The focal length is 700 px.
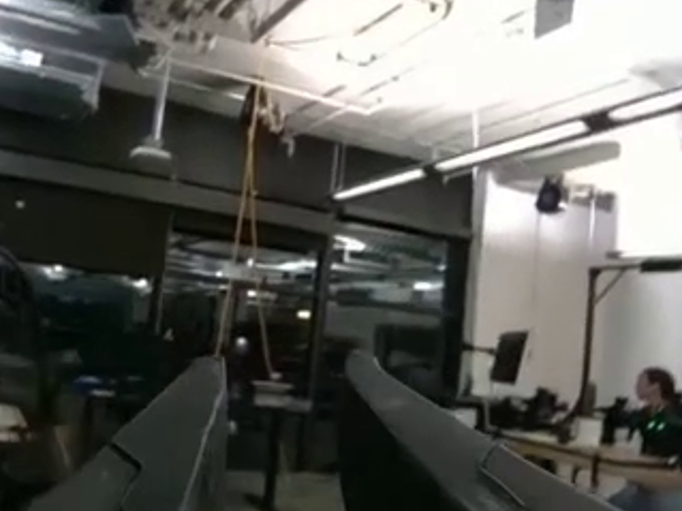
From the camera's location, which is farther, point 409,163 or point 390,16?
point 409,163

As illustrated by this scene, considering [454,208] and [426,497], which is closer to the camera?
[426,497]

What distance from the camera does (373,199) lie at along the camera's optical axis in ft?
18.864

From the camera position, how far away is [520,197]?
18.395 ft

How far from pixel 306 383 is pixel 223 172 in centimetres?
176.9

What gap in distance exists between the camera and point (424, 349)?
5.833 metres

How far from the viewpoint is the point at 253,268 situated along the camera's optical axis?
5385 millimetres

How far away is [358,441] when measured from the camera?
0.092 meters

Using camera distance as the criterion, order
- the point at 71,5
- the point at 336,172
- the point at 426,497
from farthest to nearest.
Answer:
the point at 336,172 > the point at 71,5 > the point at 426,497

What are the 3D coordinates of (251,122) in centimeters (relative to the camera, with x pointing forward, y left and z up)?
(542.3, 70.9, 103.1)

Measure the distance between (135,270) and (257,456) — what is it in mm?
1727

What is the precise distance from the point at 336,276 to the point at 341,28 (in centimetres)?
226.6

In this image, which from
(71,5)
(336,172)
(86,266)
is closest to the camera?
(71,5)

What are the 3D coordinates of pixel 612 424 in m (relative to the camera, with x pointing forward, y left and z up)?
(3.888, -1.405, -0.891)

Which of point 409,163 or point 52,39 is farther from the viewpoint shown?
point 409,163

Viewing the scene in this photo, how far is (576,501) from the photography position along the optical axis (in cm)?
6.7

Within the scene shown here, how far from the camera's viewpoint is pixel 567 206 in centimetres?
551.0

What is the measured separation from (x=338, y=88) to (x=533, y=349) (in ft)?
7.759

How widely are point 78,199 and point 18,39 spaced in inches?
55.30

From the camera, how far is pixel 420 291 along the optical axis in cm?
587.1

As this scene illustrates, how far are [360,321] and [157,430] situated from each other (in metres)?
5.607

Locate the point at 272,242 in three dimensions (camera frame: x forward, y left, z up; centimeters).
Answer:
(545.2, 54.7, 10.0)

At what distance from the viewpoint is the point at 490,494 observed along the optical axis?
66 mm
